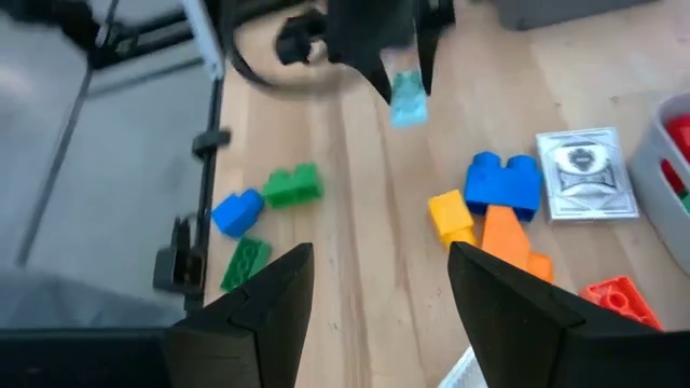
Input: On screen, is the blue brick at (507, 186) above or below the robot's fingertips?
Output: Above.
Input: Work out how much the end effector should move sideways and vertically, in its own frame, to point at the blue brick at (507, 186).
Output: Right by 13.6 centimeters and down by 4.8 centimeters.
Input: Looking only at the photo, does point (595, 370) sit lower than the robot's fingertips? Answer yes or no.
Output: Yes.
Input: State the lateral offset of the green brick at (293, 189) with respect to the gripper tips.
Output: Left by 6.9 centimeters.
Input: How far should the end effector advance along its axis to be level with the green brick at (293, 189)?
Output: 26.5 centimeters.
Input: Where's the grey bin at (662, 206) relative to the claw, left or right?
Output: Right.
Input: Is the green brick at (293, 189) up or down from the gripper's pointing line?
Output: Down.
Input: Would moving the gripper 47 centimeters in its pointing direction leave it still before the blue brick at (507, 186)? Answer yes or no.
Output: No.
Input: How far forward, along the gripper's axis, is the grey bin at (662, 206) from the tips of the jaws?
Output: 16.1 centimeters.
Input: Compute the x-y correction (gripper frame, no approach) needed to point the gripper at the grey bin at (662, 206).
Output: Right by 24.3 centimeters and down by 4.9 centimeters.
